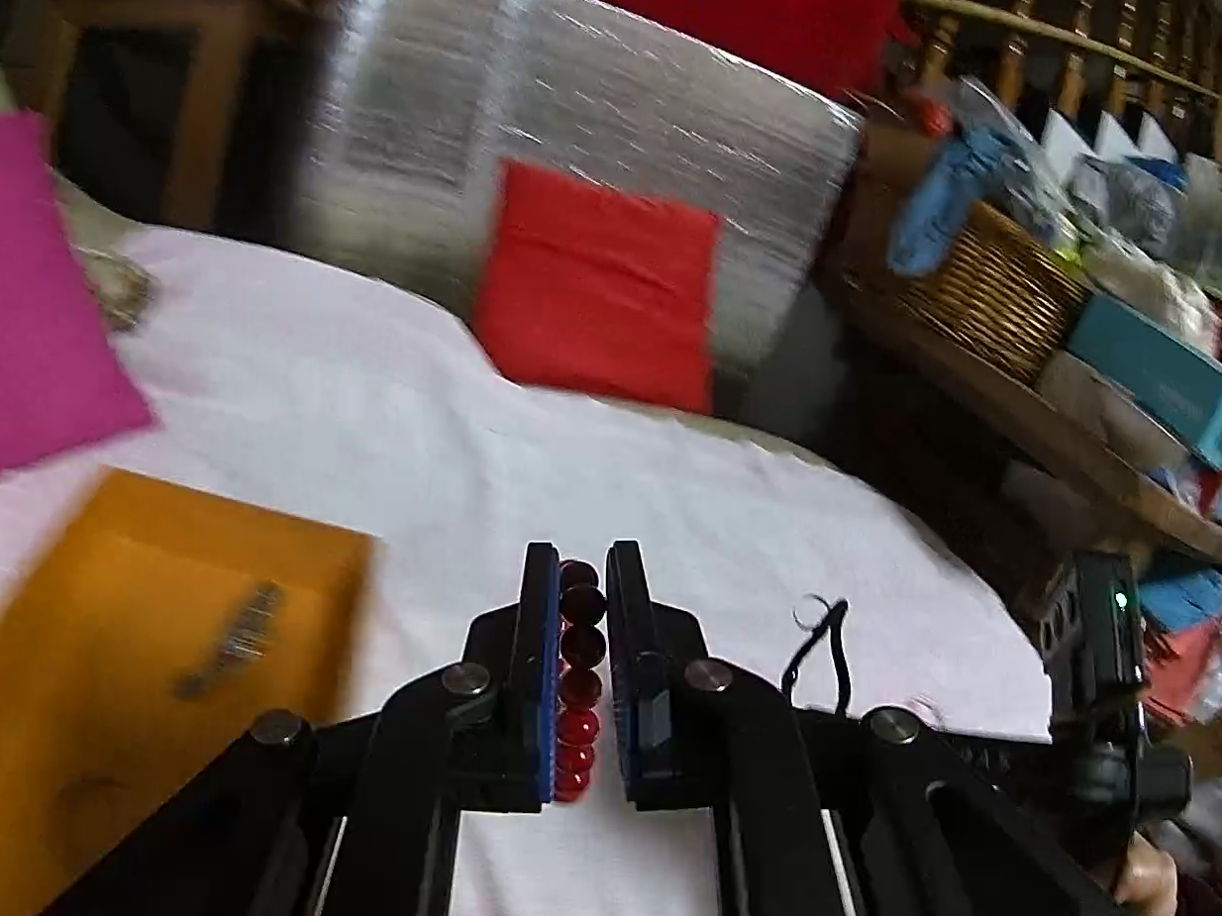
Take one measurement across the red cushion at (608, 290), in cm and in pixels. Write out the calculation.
Real size: about 38.4 cm
Edges: (486, 265), (709, 312)
Size in pixels = sqrt((709 - 486)^2 + (312 - 265)^2) = 228 px
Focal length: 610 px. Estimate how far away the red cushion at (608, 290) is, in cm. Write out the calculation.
Depth = focal length * real size / size in pixels = 610 * 38.4 / 228 = 102.7 cm
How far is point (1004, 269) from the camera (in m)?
0.706
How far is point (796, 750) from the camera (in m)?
0.060
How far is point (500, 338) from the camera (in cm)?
88.3
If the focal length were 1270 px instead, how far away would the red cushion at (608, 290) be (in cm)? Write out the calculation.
Depth = focal length * real size / size in pixels = 1270 * 38.4 / 228 = 213.9 cm
